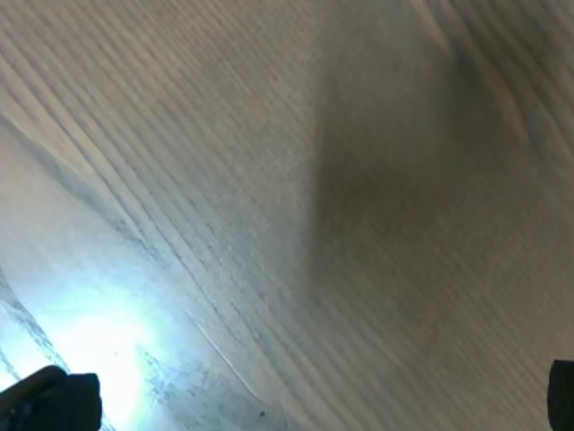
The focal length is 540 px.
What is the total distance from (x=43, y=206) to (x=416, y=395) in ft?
0.676

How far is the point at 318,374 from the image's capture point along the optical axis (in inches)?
10.52

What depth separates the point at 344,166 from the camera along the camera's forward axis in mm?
270

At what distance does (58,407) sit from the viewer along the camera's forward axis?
0.296 feet

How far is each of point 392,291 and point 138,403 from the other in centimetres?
13.5

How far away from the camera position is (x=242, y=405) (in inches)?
10.44

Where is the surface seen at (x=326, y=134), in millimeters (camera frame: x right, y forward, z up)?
(20, 270, 41)

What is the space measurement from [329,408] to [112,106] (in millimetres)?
184

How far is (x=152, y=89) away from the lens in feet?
0.873

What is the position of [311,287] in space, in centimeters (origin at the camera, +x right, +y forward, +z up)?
(1.3, 26.8, -3.6)

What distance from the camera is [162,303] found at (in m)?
0.264

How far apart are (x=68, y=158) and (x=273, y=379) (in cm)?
14.6

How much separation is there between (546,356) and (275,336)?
0.143 metres

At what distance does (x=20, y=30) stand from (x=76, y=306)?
136 millimetres

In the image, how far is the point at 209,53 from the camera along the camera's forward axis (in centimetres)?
26.8

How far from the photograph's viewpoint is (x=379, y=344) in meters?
0.269

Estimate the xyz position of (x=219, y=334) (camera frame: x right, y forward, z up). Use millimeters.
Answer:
(-32, 265, -58)

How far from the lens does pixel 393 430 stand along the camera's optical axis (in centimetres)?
26.8
